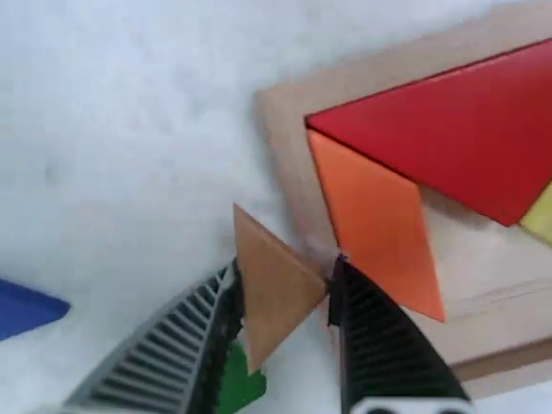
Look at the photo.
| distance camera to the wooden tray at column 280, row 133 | 12cm. |
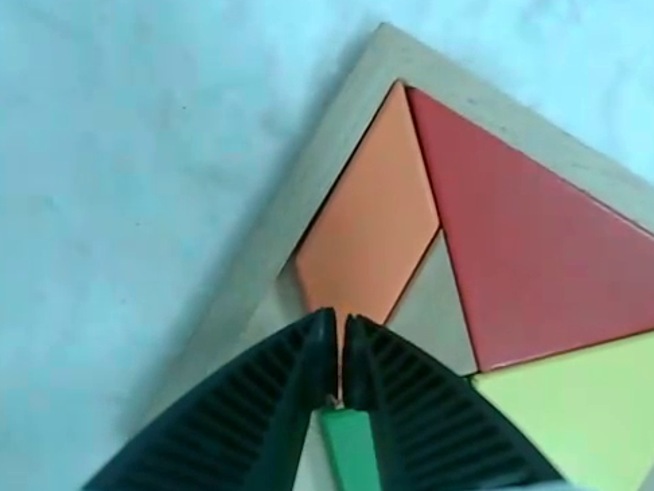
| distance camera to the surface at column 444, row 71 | 14cm. |
